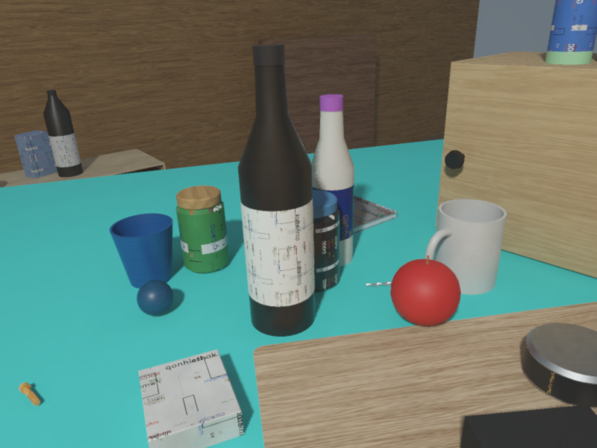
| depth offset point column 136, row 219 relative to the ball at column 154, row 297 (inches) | 4 |
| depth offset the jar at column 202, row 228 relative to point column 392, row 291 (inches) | 4 |
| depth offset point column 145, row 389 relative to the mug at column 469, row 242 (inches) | -6 |
